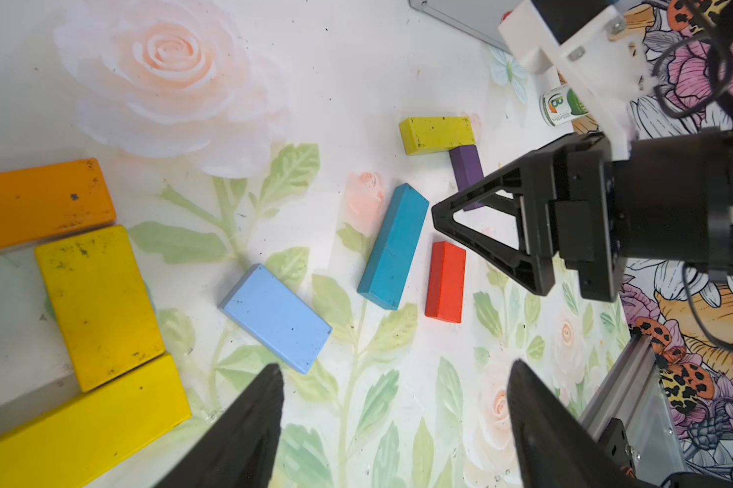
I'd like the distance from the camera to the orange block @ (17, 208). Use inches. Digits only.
5.3

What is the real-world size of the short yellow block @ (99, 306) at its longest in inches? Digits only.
2.3

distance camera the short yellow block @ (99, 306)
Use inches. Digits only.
5.7

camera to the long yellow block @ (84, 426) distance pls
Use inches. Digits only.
5.3

